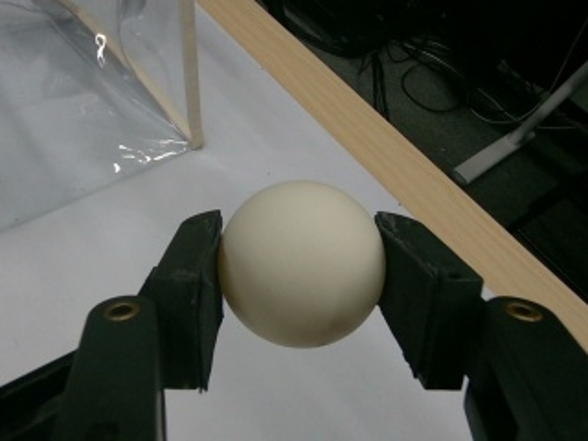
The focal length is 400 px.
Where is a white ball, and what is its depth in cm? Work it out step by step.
Position in the image: (300, 254)
Edge pixels: (302, 182), (302, 346)
Size in pixels = 346 - 182 = 164 px
Real size: about 3.6 cm
Distance from the camera = focal length * real size / size in pixels = 400 * 3.6 / 164 = 8.8 cm
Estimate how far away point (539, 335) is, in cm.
6.1
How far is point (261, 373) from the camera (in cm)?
25.0
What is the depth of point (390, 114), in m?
1.43
